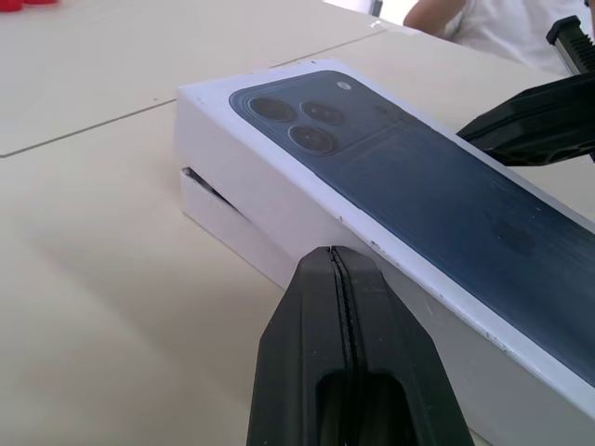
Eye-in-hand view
**The spot at <109, 332> — depth (cm)?**
approximately 11.0 cm

**How far away from the viewer does the spot at <529, 200> sit (cm)?**
approximately 14.0 cm

**What's the additional depth of the spot at <198, 246> compared with the spot at <60, 288> (cm)?**
approximately 2.6 cm

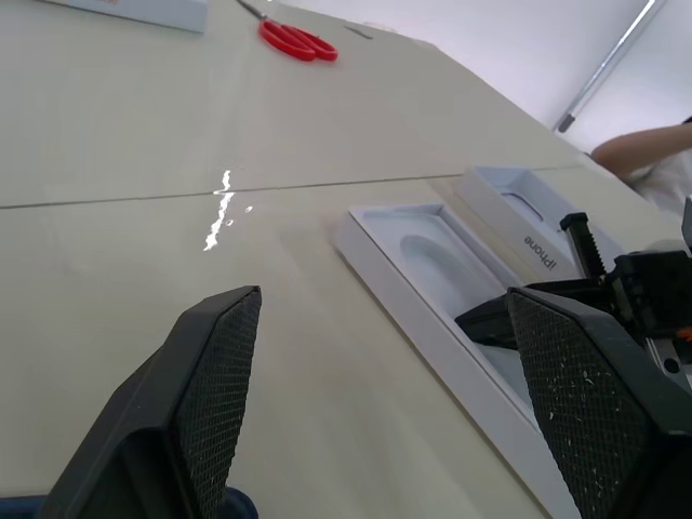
**The spot at <433, 433> — depth (cm)?**
approximately 18.0 cm

**How far away from the viewer does the spot at <159, 202> sit (cm)?**
approximately 22.0 cm

**What's the additional depth of the spot at <446, 422> compared with the spot at <555, 383> (cm)?**
approximately 10.6 cm

